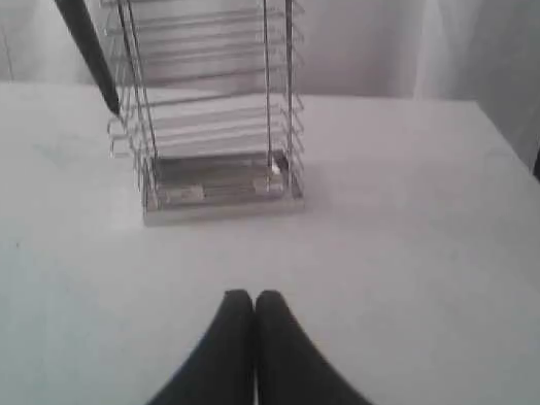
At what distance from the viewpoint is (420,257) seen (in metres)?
0.412

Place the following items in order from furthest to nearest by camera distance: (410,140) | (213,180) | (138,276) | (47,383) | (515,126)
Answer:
(515,126) → (410,140) → (213,180) → (138,276) → (47,383)

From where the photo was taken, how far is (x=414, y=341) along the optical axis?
33.8 centimetres

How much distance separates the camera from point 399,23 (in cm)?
66.2

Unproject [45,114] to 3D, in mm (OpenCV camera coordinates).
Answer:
(-275, -107, 613)

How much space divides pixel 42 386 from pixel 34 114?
0.411m

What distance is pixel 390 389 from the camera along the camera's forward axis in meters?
0.306

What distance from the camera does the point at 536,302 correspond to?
37.2 cm

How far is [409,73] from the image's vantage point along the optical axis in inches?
27.38

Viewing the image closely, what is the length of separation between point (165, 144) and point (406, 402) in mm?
369

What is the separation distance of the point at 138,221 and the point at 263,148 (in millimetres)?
175

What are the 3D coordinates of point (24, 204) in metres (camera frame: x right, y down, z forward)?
(-0.222, 0.002, 0.452)

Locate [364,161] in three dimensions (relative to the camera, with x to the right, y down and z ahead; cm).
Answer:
(10.0, -4.4, 54.6)

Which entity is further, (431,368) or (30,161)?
(30,161)

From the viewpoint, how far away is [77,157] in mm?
527

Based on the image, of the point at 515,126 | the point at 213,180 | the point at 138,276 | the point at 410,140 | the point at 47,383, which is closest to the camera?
the point at 47,383

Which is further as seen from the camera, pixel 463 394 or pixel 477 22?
pixel 477 22

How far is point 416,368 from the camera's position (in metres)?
0.320

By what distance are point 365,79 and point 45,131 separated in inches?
16.52

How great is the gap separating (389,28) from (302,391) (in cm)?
66.2

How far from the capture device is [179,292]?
36.7cm

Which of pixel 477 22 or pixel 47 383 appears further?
pixel 477 22

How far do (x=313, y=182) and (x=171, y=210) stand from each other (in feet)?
0.479
